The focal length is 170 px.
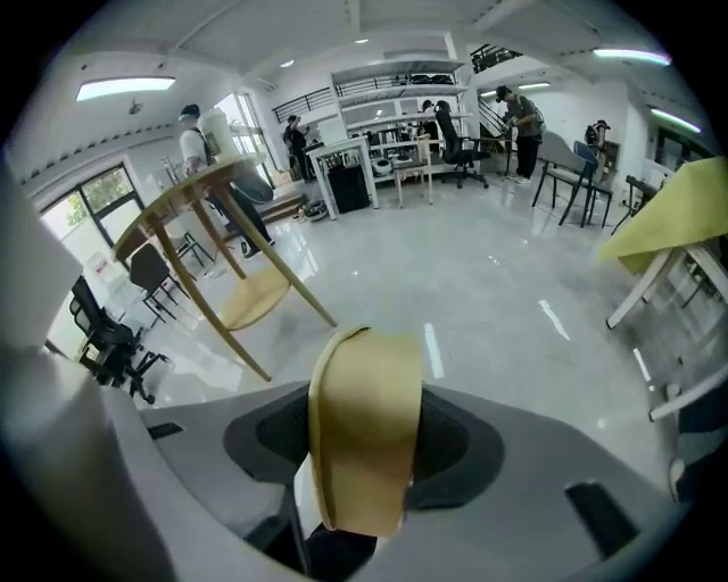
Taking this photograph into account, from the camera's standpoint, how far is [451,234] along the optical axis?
1120mm

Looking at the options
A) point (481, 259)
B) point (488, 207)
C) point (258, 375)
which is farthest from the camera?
point (488, 207)

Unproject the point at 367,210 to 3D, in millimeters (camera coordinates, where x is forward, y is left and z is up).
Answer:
(1783, -20, 910)

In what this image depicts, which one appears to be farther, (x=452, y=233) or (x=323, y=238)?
(x=323, y=238)

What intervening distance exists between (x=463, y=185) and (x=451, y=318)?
2275mm

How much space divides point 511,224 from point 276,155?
730.1cm

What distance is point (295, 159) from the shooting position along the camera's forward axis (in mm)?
3117

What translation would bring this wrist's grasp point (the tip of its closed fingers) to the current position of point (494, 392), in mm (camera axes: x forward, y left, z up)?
(321, -419, -269)

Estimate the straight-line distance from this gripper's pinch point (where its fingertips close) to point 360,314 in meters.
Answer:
0.689

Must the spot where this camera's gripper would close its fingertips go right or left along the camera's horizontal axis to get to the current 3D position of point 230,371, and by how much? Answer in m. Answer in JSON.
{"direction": "left", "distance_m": 0.694}

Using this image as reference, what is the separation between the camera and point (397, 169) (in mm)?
1362

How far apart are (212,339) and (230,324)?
0.691 m

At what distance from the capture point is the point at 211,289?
55.13 inches

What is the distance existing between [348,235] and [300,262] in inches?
18.22

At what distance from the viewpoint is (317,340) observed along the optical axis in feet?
2.415

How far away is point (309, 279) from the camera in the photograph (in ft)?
3.610

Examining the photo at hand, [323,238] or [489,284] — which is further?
[323,238]

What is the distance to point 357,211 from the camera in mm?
1843

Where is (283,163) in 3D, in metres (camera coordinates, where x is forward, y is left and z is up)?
(5.108, 3.069, 4.850)

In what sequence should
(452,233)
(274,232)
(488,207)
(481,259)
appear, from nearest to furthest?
(481,259), (452,233), (488,207), (274,232)

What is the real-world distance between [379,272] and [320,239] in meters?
0.830

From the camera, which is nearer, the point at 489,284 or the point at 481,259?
the point at 489,284

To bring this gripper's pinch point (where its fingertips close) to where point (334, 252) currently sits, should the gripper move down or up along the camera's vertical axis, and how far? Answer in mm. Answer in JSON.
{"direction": "up", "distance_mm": 358}

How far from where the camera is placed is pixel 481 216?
1.251 metres

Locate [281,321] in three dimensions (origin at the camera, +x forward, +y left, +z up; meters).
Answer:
(0.874, 0.463, -0.155)

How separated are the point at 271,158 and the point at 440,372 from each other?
766.9cm

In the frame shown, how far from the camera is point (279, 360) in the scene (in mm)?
696
